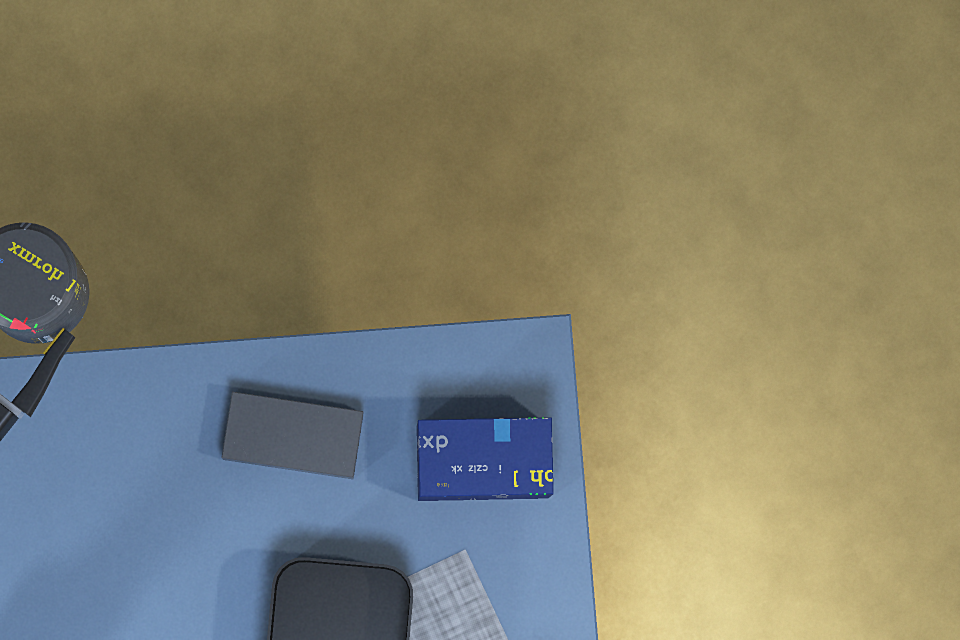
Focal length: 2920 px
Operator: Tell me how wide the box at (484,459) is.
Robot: 0.07 meters
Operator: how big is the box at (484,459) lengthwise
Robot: 0.12 meters
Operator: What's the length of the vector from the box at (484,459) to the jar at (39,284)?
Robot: 0.46 meters
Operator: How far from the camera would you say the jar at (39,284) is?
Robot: 2.22 meters
